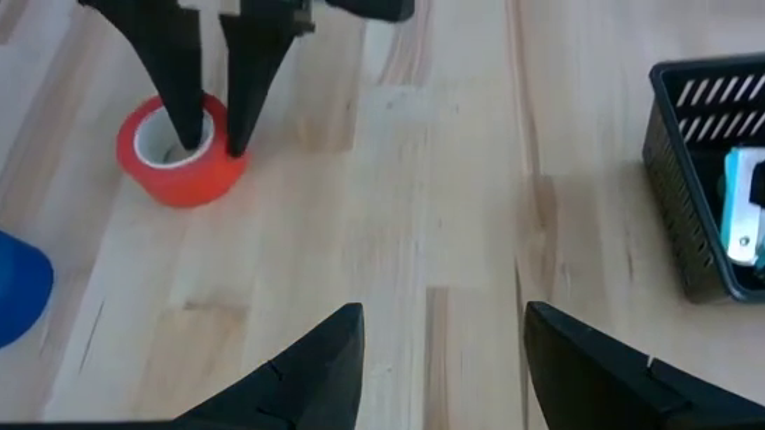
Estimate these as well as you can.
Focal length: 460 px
Input: Does moving the orange-red tape roll a short way to the left in the image take it farther from the blue tape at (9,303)?
Output: No
Input: If a hook dragged the blue tape horizontally until it lined up with the picture's centre, would it move right or left?
Output: Right
Input: Rotate this image 180 degrees: would the blue tape then appear lower than the orange-red tape roll?
Output: No
Input: To remove the orange-red tape roll from the shot by discarding one half, right or left, which half goes?
Output: Left
Input: Looking from the bottom of the picture upward, is the orange-red tape roll seen earlier than the blue tape?
Output: No
